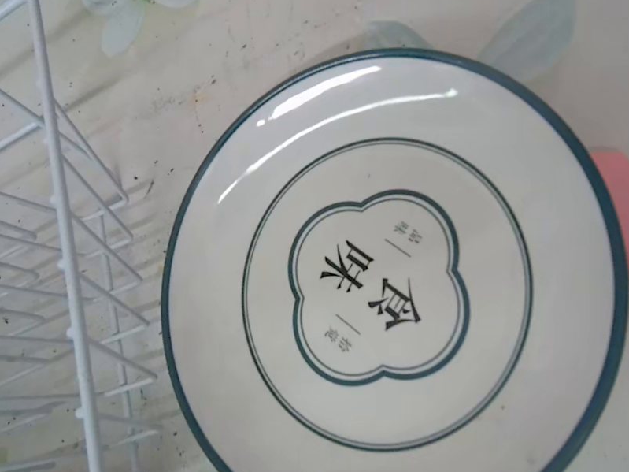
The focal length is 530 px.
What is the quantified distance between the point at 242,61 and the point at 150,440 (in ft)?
0.696

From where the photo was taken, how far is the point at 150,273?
0.310 m

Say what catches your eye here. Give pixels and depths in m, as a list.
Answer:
- flat plate (397, 296): 0.237 m
- dish rack (3, 312): 0.347 m

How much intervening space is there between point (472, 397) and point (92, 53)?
329mm

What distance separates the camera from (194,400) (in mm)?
239

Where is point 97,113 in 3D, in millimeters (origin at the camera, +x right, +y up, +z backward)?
(-151, 78, -358)

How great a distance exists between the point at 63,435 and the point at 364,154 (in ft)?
0.765

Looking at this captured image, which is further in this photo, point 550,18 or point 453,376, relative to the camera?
point 550,18

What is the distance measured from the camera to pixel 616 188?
22.6cm

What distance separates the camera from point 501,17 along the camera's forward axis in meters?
0.270

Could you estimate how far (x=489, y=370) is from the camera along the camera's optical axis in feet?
0.704

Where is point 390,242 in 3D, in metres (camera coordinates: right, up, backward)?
(0.034, -0.003, -0.243)

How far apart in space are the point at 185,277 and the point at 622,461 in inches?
7.82

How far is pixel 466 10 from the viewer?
278 mm

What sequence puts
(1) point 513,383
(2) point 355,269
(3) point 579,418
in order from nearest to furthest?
1. (3) point 579,418
2. (1) point 513,383
3. (2) point 355,269

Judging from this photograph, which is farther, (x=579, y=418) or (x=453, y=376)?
(x=453, y=376)

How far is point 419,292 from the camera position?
0.766 feet

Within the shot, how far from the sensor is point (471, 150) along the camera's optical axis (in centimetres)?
23.2
